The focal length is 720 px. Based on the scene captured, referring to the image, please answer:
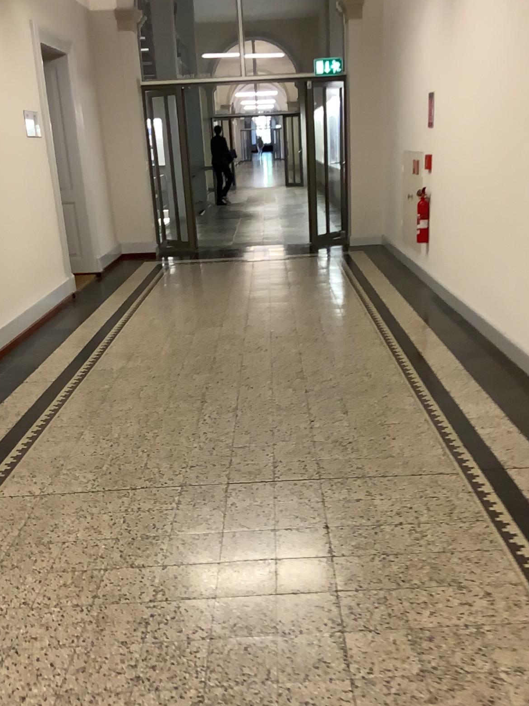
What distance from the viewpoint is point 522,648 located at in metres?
2.02

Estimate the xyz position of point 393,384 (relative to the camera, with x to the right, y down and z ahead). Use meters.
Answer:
(0.76, 0.19, 4.25)

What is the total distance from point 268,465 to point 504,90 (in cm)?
289

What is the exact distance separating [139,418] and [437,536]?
1885mm

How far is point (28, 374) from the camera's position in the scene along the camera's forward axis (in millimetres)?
4817

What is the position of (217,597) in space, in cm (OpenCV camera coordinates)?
(-15, 80, 234)

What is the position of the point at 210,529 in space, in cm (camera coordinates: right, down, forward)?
(-21, 68, 275)

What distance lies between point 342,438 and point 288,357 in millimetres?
1392

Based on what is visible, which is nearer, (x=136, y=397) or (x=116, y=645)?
(x=116, y=645)

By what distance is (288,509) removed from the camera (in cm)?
287

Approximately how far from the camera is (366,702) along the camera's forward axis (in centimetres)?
185

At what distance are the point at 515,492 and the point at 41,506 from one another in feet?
6.39

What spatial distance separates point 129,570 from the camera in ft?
8.26

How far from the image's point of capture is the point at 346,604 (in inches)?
89.2

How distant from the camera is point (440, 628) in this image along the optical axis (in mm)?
2120

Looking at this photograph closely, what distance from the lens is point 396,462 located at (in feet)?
10.7

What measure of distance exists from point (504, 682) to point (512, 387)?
7.83 ft

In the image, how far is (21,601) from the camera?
239 cm

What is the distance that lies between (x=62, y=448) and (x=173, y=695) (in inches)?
74.3
